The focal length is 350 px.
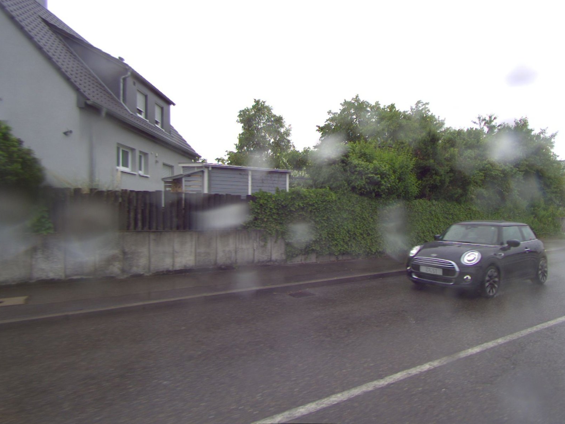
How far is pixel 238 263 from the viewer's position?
28.4ft

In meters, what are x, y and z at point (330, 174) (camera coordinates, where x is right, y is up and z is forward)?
(1.45, 1.07, 10.33)

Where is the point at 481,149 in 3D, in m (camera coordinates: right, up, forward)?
(9.28, 2.77, 15.74)

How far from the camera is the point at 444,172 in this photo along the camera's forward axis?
12843 millimetres

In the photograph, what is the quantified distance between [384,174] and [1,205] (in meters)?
9.50

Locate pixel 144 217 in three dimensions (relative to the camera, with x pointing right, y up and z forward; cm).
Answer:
(-293, -10, 758)

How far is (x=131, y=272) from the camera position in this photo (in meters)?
7.31

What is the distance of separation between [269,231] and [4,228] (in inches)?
208

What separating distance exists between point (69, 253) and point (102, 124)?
527 cm

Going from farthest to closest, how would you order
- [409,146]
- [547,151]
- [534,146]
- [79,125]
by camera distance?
1. [547,151]
2. [534,146]
3. [409,146]
4. [79,125]

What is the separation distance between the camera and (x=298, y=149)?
25795 millimetres

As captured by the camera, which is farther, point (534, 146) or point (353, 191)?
point (534, 146)

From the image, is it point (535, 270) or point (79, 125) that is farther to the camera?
point (79, 125)

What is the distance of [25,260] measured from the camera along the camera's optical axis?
647cm

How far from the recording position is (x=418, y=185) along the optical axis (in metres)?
12.9

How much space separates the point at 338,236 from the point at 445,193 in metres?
6.17

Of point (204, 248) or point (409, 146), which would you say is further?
point (409, 146)

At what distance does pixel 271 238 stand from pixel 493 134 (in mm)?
14043

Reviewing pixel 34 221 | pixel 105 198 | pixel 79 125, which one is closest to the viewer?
pixel 34 221

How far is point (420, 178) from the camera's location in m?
12.8

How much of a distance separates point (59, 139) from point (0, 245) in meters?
4.12

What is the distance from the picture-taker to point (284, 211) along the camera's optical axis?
9.31 m

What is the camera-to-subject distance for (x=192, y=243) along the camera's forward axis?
805cm
